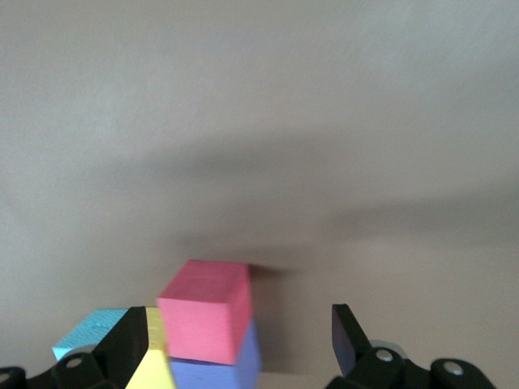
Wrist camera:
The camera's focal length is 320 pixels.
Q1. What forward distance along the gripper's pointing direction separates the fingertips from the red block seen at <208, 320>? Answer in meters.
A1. 0.070 m

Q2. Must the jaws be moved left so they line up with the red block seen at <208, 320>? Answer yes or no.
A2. yes

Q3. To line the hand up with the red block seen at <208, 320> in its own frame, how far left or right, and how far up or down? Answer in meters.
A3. left 0.029 m and down 0.044 m

